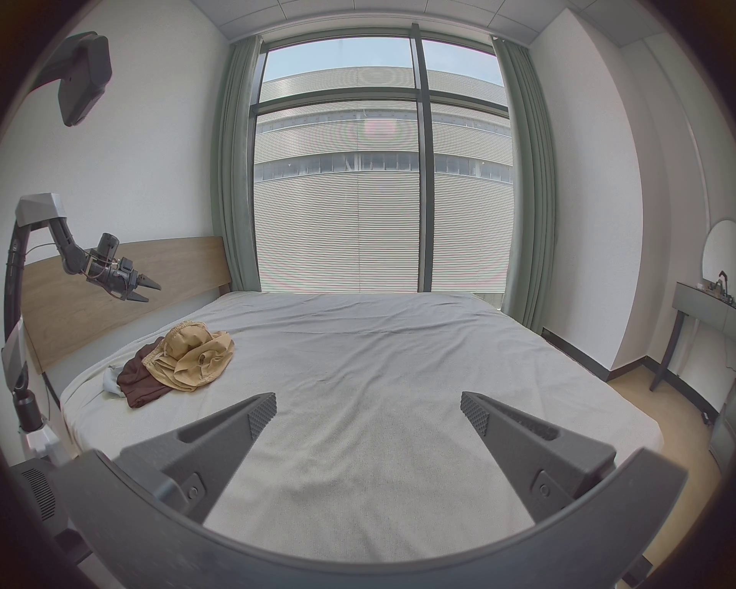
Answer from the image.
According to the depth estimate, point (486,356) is 61.8 cm from the camera.
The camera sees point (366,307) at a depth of 116.1 cm.
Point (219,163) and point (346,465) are 200.7 cm apart.
